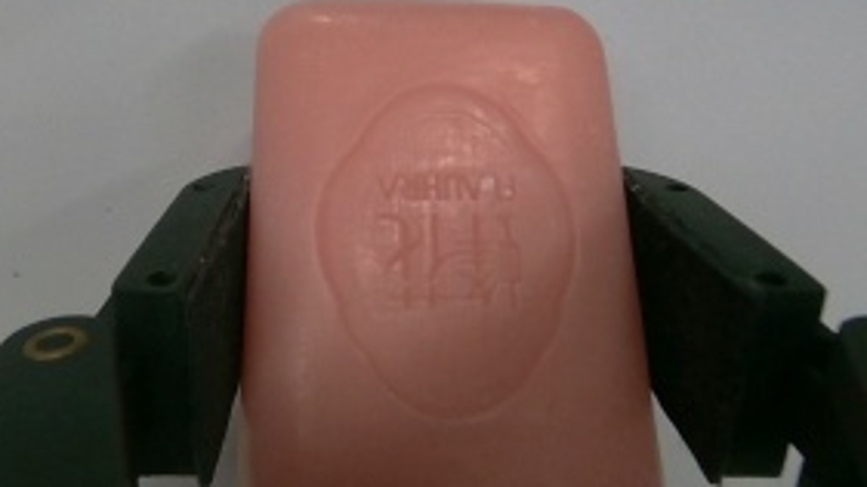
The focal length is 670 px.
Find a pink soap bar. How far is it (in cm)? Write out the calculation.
Location: (448, 402)
Endpoints: (251, 275), (630, 275)
Apparent size = 630 − 251 = 379 px
Physical size ≈ 4.8 cm
Depth = focal length × physical size ÷ apparent size = 670 × 4.8 ÷ 379 = 8.5 cm
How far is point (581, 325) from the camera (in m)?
0.081
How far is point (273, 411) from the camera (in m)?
0.078
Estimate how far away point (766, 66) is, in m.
0.137
